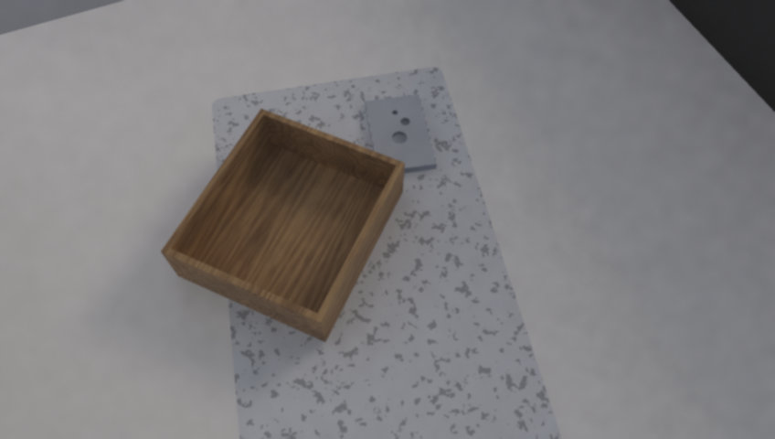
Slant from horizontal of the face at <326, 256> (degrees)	0°
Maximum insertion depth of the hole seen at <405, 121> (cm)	0.6 cm
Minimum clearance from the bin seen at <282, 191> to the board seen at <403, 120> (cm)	0.7 cm
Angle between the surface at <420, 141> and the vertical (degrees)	90°
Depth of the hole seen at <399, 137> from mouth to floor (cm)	0.6 cm
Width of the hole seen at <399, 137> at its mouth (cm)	1.7 cm
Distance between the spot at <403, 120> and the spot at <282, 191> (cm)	16.4 cm
